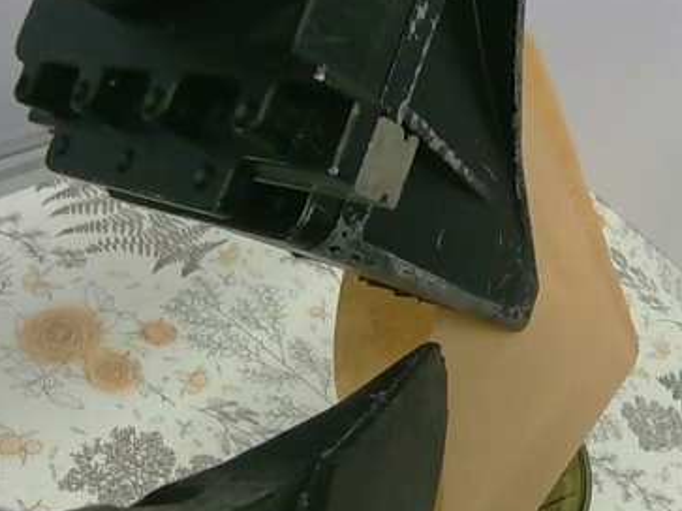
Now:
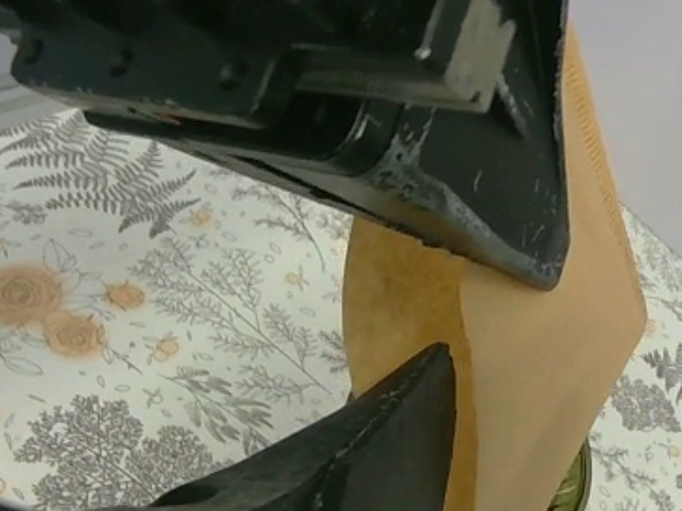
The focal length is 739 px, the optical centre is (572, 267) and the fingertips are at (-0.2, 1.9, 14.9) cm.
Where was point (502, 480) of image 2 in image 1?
[475, 507]
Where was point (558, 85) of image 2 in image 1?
[518, 151]
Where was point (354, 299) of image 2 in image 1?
[344, 339]
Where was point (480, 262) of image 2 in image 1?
[448, 307]
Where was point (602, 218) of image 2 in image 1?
[584, 258]
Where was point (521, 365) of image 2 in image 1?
[497, 397]
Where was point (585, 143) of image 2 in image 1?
[567, 188]
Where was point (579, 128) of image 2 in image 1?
[562, 176]
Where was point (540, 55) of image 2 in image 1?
[499, 127]
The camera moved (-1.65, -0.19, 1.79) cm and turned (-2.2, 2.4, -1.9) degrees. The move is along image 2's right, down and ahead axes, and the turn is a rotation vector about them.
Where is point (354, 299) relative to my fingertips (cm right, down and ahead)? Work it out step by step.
Match in image 1: (344, 339)
Lens distortion: small
Without the rotation = (344, 339) rotated by (2.2, -2.4, 1.9) degrees = (309, 303)
Parallax in x = 309 - 354 = -45 px
Pixels from centre = 309 - 572 = -263 px
Depth = (focal length × move right - pixels from centre × move ahead) / parallax = (739 × (-1.65) - (-263) × 1.79) / (-45) = (-1219.35 - (-470.77)) / (-45) = -748.58 / (-45) = 16.6 cm
Right of the camera = (x - centre x) × depth / focal length = (354 - 572) × 16.6 / 739 = -4.9 cm
Down from the camera = (y - centre y) × depth / focal length = (299 - 267) × 16.6 / 739 = 0.7 cm
From the fingertips = (right, down, depth) - fingertips = (-4.9, 0.7, 16.6) - (-0.2, 1.9, 14.9) = (-4.7, -1.2, 1.7) cm
Between the fingers? no
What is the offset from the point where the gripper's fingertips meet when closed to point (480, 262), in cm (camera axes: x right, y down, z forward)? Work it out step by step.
Match in image 1: (448, 307)
Lens distortion: small
Without the rotation = (448, 307) rotated by (2.2, -2.4, 1.9) degrees = (415, 274)
Parallax in x = 415 - 480 = -65 px
Pixels from centre = 415 - 572 = -157 px
Depth = (focal length × move right - pixels from centre × move ahead) / parallax = (739 × (-1.65) - (-157) × 1.79) / (-65) = (-1219.35 - (-281.03)) / (-65) = -938.32 / (-65) = 14.4 cm
Right of the camera = (x - centre x) × depth / focal length = (480 - 572) × 14.4 / 739 = -1.8 cm
Down from the camera = (y - centre y) × depth / focal length = (262 - 267) × 14.4 / 739 = -0.1 cm
From the fingertips = (right, down, depth) - fingertips = (-1.8, -0.1, 14.4) - (-0.2, 1.9, 14.9) = (-1.6, -2.0, -0.5) cm
Between the fingers? maybe
